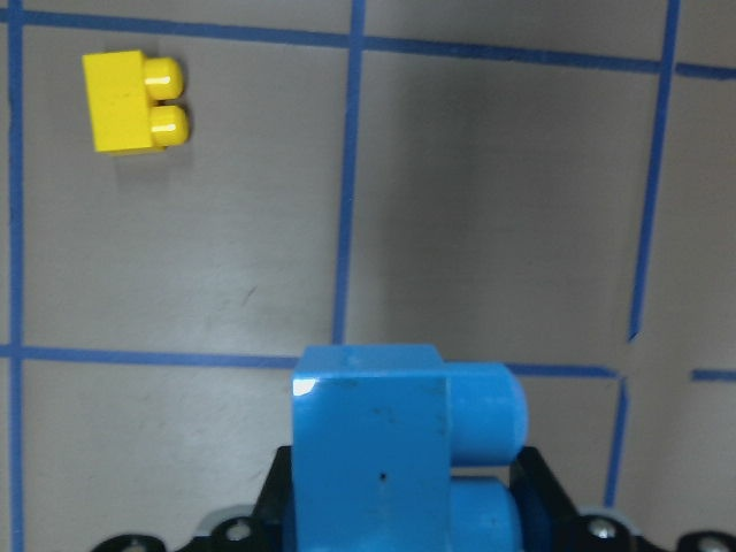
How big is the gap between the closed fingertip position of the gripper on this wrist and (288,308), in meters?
0.26

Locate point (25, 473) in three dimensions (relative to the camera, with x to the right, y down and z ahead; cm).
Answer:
(-26.5, 15.0, 40.8)

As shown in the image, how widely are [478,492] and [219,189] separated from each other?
317 millimetres

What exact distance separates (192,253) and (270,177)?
0.08 meters

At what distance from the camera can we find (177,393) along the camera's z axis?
1.345 feet

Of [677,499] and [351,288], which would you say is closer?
[351,288]

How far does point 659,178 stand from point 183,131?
0.36 meters

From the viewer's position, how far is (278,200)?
1.309 feet

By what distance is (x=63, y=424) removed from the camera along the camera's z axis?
1.332 ft

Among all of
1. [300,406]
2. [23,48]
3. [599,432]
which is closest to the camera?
[300,406]

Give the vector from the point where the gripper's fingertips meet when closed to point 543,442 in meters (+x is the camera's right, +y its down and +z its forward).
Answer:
(0.130, 0.078, 0.280)

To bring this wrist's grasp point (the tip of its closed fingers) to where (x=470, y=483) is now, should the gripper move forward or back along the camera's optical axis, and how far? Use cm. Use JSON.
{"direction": "back", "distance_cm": 1.9}

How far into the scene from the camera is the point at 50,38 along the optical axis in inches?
14.65

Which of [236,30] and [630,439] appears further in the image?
[630,439]

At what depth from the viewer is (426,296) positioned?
0.42 meters

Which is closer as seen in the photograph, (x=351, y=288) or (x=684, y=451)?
(x=351, y=288)

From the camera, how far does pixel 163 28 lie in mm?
377

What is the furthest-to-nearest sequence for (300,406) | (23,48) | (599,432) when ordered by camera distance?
1. (599,432)
2. (23,48)
3. (300,406)

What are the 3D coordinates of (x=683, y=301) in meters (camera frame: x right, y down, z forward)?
(0.255, 0.019, 0.435)

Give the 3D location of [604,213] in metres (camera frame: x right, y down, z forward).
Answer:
(0.184, -0.051, 0.420)

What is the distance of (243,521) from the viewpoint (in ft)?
0.36

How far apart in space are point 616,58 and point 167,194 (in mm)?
354

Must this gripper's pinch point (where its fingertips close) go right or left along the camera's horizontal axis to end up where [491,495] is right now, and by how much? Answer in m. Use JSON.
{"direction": "right", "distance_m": 0.019}

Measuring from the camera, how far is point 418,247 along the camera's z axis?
412mm

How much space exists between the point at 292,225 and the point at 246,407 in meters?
0.15

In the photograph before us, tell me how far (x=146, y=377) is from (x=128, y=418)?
3.5 cm

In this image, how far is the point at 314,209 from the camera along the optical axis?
402mm
